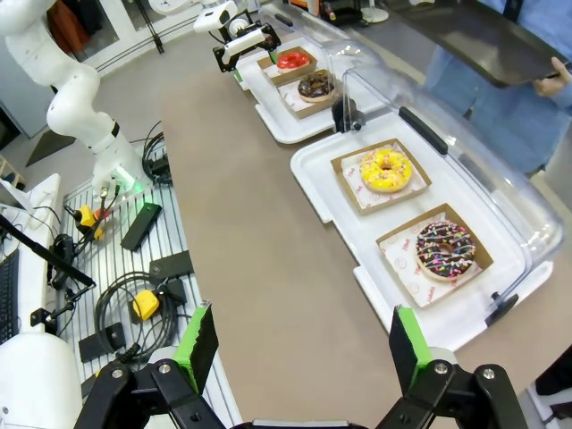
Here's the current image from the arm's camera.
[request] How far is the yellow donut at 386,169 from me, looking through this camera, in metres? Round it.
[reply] About 0.56 m.
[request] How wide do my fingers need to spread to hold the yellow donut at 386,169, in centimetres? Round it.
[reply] roughly 9 cm
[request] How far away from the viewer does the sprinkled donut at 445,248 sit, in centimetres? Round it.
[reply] Roughly 43 cm from the viewpoint.
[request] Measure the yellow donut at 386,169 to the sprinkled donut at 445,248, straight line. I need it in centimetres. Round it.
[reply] Approximately 19 cm.
